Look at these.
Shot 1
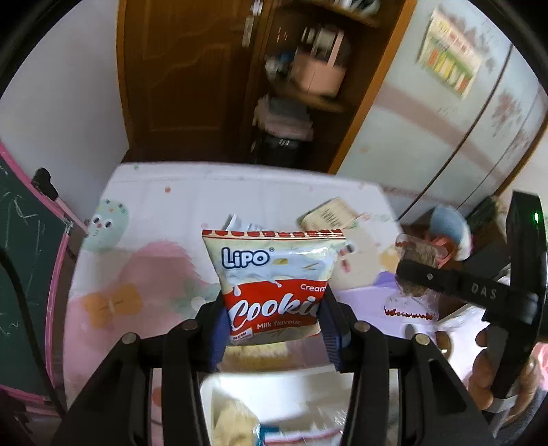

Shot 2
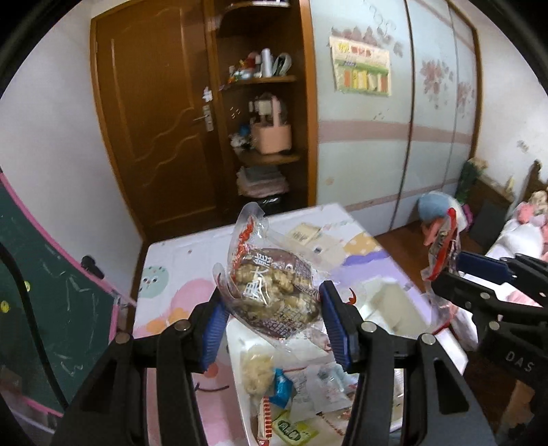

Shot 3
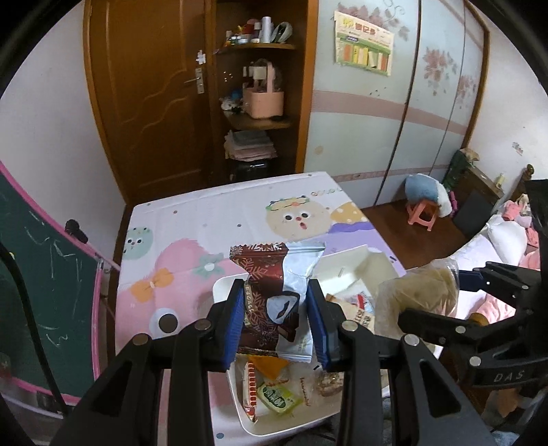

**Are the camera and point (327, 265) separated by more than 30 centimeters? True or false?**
True

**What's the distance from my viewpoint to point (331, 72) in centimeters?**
Approximately 75.5 centimeters

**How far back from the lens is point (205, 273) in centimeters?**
Approximately 42.5 centimeters

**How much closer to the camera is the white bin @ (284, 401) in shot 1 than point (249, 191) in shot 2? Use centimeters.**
105.4 centimeters

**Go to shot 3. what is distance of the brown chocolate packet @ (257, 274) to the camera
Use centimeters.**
Approximately 11.1 centimeters

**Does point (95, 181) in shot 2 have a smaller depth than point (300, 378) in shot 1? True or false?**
False

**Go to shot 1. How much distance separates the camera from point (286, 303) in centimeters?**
Approximately 10.4 centimeters

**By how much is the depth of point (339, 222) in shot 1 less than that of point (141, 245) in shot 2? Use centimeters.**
118.3 centimeters

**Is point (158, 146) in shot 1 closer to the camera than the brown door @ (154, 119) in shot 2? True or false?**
False

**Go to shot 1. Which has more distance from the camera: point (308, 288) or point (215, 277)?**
Point (215, 277)

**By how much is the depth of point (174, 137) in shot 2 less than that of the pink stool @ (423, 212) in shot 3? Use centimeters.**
23.7 centimeters

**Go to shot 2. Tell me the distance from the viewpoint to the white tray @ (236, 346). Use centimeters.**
Approximately 30.5 centimeters

